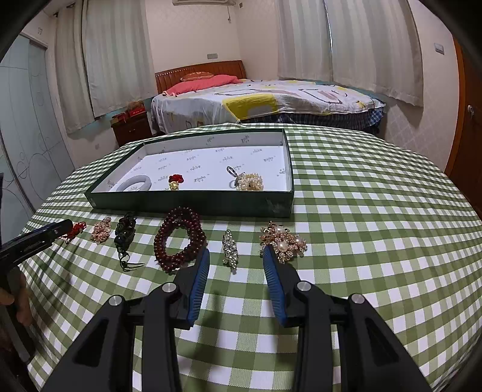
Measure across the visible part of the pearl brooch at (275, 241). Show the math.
Physical span: about 4.4 cm
Opposite edges: (260, 235), (303, 253)
Span in pixels = sqrt((303 - 260)^2 + (253 - 235)^2) = 47 px
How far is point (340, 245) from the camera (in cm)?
15.9
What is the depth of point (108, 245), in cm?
19.5
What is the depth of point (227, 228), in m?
0.198
